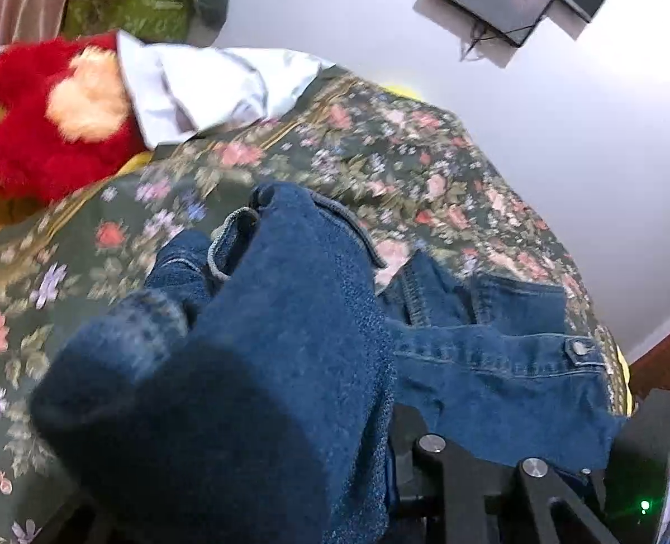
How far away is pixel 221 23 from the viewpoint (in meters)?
1.150

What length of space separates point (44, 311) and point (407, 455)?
17.9 centimetres

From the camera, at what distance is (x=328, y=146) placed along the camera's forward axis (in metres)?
0.420

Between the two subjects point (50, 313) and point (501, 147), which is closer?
point (50, 313)

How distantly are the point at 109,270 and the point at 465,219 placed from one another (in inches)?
20.98

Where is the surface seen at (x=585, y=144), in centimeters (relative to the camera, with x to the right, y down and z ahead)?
(108.8, -57.0, 112.5)

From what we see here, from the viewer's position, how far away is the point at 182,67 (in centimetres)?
37.7

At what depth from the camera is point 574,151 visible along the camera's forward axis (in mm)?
1164

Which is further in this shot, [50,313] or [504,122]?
[504,122]

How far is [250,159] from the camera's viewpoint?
30.5 cm

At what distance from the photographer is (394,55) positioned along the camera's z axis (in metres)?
1.154

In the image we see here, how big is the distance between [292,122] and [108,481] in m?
0.446

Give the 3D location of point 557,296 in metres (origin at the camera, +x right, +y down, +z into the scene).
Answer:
(0.237, 0.023, 0.310)

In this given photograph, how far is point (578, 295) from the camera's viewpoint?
1.634ft

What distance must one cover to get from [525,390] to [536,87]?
4.419ft

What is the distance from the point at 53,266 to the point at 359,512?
198mm

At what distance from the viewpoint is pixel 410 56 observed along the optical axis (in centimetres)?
114.1

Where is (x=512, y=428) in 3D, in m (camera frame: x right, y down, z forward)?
(0.143, 0.122, 0.227)

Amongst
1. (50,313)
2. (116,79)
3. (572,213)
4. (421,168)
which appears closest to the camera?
(50,313)

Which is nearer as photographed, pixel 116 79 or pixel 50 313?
pixel 50 313

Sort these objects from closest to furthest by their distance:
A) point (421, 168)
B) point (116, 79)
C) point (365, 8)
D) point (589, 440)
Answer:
1. point (589, 440)
2. point (116, 79)
3. point (421, 168)
4. point (365, 8)

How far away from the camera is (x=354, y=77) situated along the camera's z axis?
629 millimetres

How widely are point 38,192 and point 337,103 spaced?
438 millimetres
